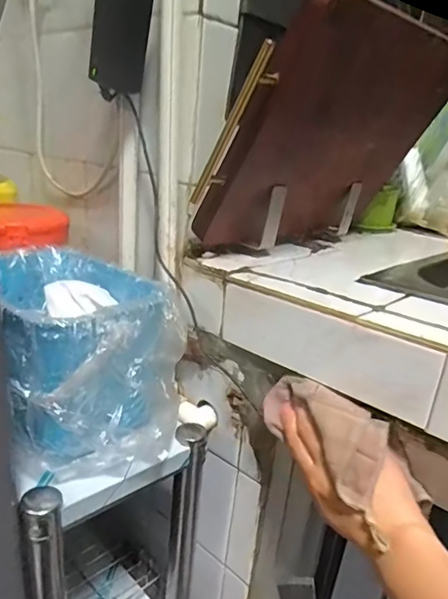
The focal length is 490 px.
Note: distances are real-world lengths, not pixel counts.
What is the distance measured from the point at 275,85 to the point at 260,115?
0.027 metres

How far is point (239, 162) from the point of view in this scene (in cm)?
47.1

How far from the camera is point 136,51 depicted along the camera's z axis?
49.2 centimetres

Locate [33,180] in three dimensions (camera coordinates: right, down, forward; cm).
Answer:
(-28.7, -17.6, 73.6)

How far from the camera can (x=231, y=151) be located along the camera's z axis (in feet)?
1.537

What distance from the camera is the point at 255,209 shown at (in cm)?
52.4

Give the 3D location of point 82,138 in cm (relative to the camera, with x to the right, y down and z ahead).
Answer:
(-19.1, -21.3, 66.6)

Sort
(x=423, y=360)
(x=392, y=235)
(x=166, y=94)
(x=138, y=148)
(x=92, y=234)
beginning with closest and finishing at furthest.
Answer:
(x=423, y=360), (x=166, y=94), (x=138, y=148), (x=92, y=234), (x=392, y=235)

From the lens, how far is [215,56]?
49.1cm

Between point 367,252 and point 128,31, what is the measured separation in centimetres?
38.7

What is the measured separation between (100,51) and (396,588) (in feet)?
1.771

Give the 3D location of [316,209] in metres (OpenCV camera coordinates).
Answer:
(0.116, -0.111, 0.629)

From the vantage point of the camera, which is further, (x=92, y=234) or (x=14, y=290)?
(x=92, y=234)

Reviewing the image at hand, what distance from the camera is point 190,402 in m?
0.568

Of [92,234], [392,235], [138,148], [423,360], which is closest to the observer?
[423,360]

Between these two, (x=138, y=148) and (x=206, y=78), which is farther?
(x=138, y=148)

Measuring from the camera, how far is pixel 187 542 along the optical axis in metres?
0.528

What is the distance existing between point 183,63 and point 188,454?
1.237 ft

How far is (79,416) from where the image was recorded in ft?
1.248

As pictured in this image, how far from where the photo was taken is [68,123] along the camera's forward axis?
2.177 ft

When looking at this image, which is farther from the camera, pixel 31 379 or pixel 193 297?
pixel 193 297

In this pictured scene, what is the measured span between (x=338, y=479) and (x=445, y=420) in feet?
0.309

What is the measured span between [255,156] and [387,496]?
1.056 ft
